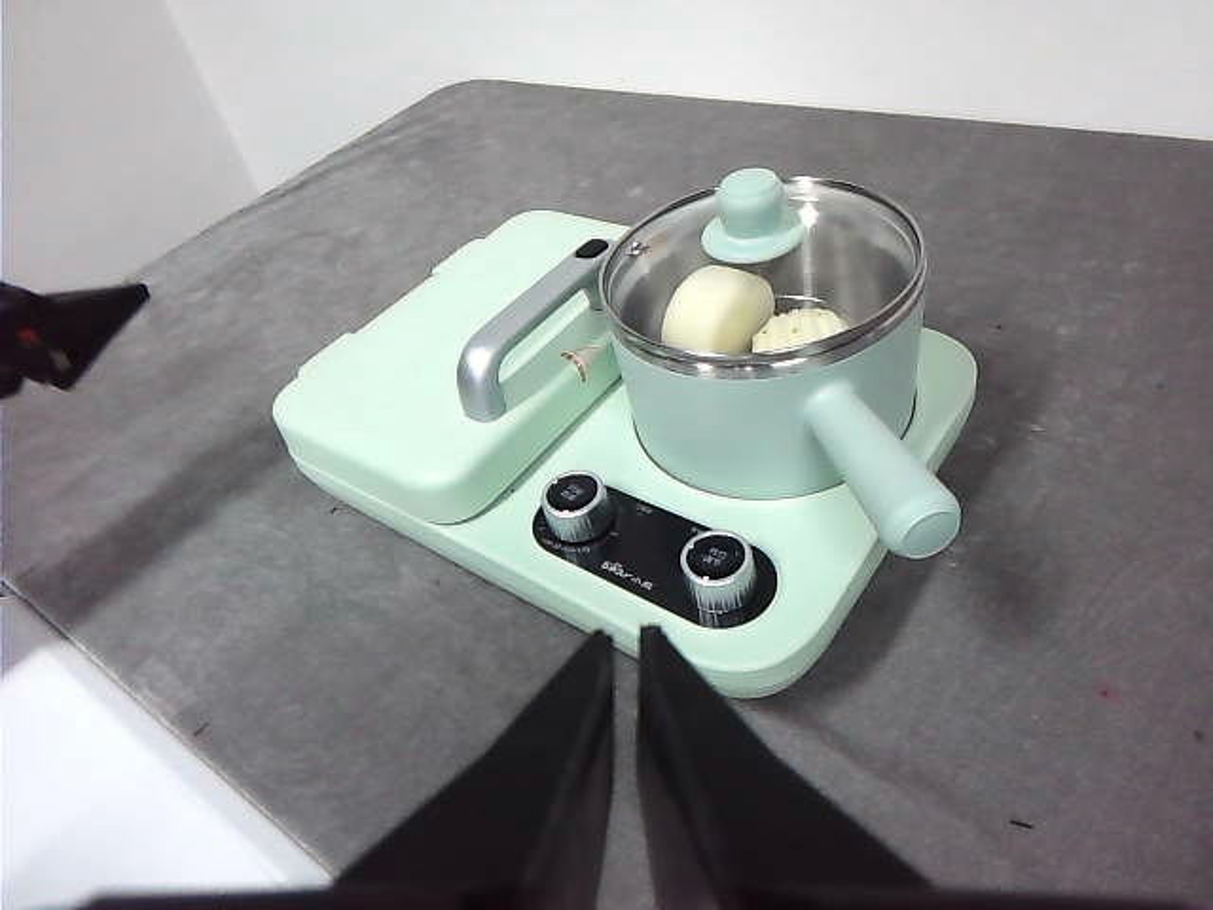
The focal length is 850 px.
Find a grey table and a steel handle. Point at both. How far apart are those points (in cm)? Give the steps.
Grey table: at (1062, 721), depth ~ 37.2 cm
Steel handle: at (512, 342), depth ~ 45.0 cm
Gap in the image plane ~ 30.3 cm
Depth gap = 45.0 - 37.2 = 7.8 cm
Distance = sqrt(gap in the image plane**2 + depth gap**2) = sqrt(30.3**2 + 7.8**2) = 31.3 cm
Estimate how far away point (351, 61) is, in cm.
124.3
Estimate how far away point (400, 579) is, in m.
0.505
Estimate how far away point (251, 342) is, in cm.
73.3
